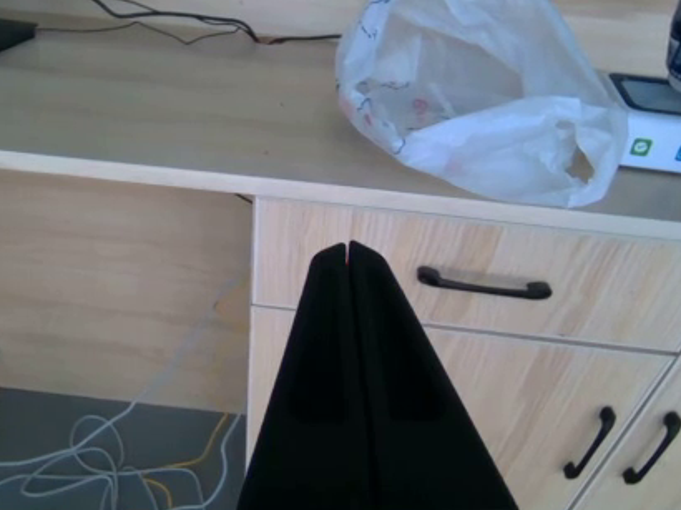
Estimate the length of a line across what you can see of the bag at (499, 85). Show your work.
Actual span: about 27.4 cm
Edge pixels: (352, 26), (625, 137)
Span in pixels = sqrt((625 - 352)^2 + (137 - 26)^2) = 295 px
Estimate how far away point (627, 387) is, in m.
0.626
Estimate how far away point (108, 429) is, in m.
1.429
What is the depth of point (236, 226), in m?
1.130
